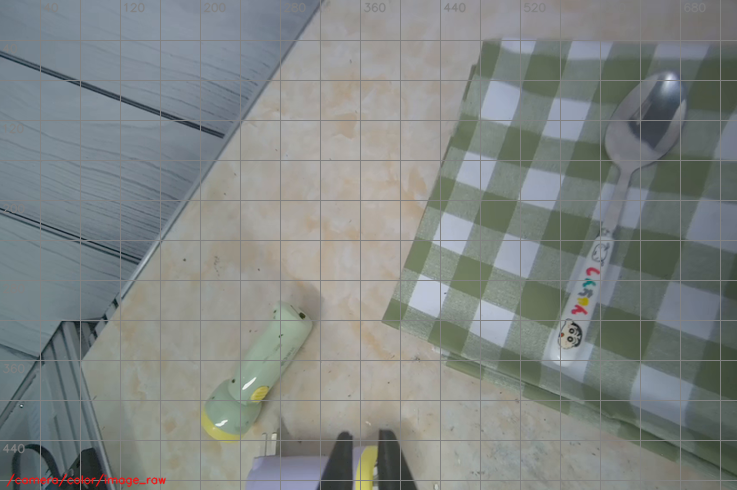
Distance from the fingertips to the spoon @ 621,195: twenty-one centimetres.
